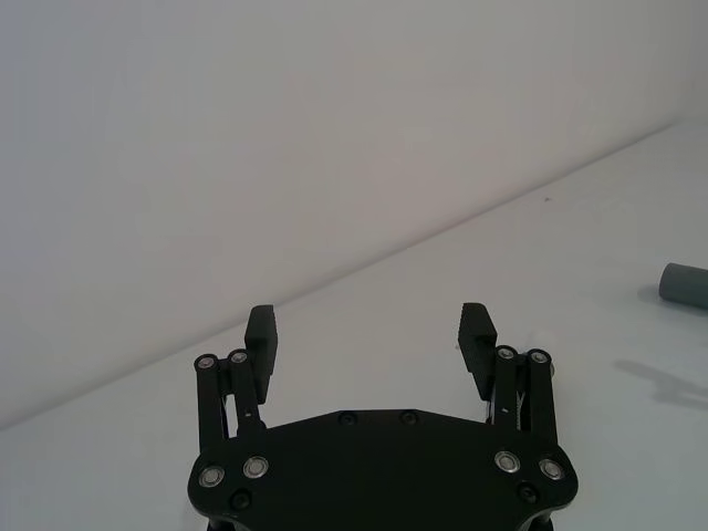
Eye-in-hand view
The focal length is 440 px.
Could you check if the grey collar at column 685, row 285 is closer to the camera than 80cm?
yes
How far away from the viewer does the surface at column 663, row 60 sit (cm)? Digits only.
61
Can you tell how far the surface at column 21, row 158 is from the camera (cm)? Digits only.
30
Which has the larger depth value, the surface at column 301, row 33 or the surface at column 396, row 89?
surface at column 396, row 89
Tell me how far into the scene the surface at column 149, row 187 sits, measured from the camera. (in cm) Digits only.
35
